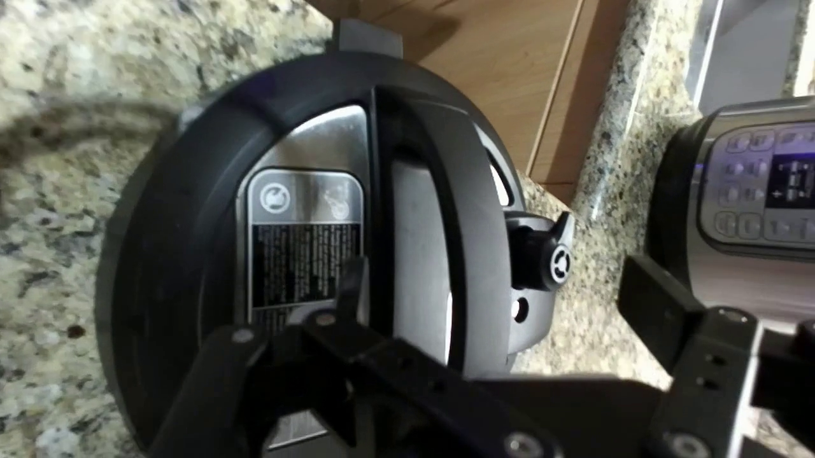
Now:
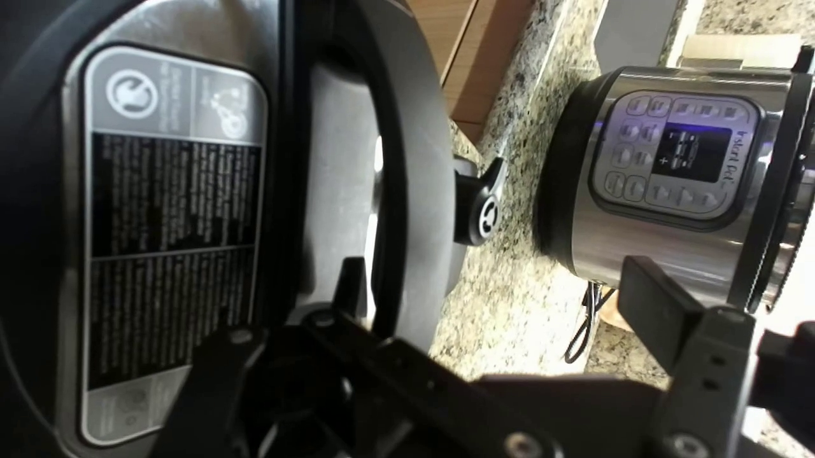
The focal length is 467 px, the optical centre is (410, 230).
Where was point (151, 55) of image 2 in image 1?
[286, 171]
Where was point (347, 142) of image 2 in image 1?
[422, 212]
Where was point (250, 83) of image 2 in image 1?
[349, 180]
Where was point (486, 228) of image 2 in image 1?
[560, 273]
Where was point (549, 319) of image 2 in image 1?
hidden
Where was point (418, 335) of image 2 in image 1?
[487, 366]
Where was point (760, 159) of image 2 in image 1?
out of view
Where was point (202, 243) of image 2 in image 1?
[322, 297]
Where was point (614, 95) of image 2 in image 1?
[712, 135]
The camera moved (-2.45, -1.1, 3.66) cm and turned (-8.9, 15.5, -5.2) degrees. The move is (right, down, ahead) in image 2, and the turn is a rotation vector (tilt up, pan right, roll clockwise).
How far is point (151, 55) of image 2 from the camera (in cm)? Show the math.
Match in image 1: (286, 171)
Lens distortion: small
Without the rotation = (286, 171) rotated by (8.9, -15.5, 5.2) degrees = (139, 63)
Shift in x = 139 - 151 = -12 px
Pixels from centre = 139 - 410 = -271 px
Depth = (focal length * move right - pixels from centre * move ahead) / shift = (467 * (-2.45) - (-271) * 3.66) / (-12) = (-1144.15 - (-991.86)) / (-12) = -152.29 / (-12) = 12.7 cm
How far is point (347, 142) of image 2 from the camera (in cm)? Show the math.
Match in image 1: (422, 212)
Lens distortion: small
Without the rotation = (422, 212) rotated by (8.9, -15.5, 5.2) degrees = (297, 132)
Shift in x = 297 - 347 = -50 px
Pixels from centre = 297 - 410 = -113 px
Depth = (focal length * move right - pixels from centre * move ahead) / shift = (467 * (-2.45) - (-113) * 3.66) / (-50) = (-1144.15 - (-413.58)) / (-50) = -730.57 / (-50) = 14.6 cm
